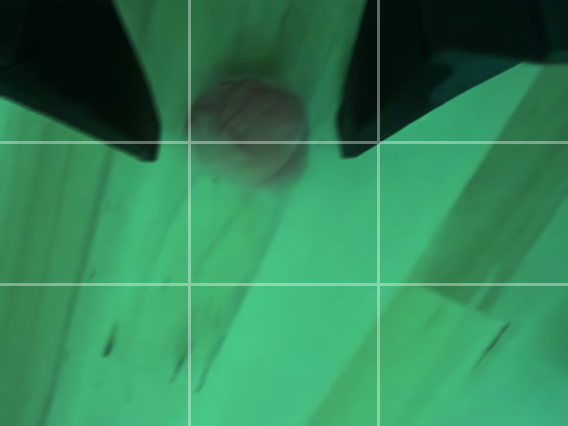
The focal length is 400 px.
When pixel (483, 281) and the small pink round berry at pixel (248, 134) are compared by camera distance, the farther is pixel (483, 281).
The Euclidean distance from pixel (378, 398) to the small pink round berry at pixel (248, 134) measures 11.0 centimeters.
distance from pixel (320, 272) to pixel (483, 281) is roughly 5.2 centimeters
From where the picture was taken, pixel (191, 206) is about 12.2 centimeters away.
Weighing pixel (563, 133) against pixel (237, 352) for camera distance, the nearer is pixel (563, 133).
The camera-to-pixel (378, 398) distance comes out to 14.4 centimeters.
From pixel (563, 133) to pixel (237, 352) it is 12.3 centimeters.
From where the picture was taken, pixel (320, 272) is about 12.7 centimeters away.
